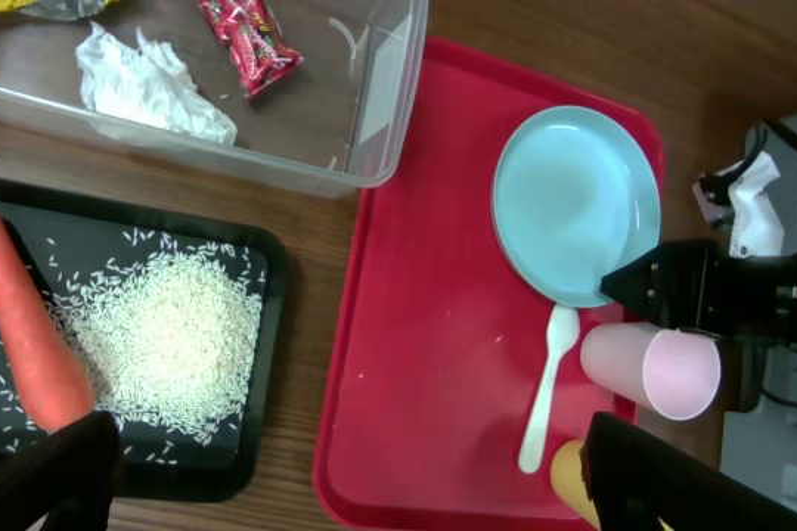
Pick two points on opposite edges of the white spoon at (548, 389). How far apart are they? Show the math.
Real size ≈ 15.0 cm
Edge pixels: (528, 472), (569, 307)
Size in the image = √((569 - 528)² + (472 - 307)²) = 170 px
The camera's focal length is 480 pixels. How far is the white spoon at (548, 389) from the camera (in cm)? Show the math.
Distance from the camera = focal length × real size / size in the image = 480 × 15.0 / 170 = 42.4 cm
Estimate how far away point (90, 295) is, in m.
0.332
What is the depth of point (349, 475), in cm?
37.7
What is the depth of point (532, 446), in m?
0.417
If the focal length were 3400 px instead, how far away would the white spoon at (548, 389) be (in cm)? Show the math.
Distance from the camera = focal length × real size / size in the image = 3400 × 15.0 / 170 = 300.0 cm
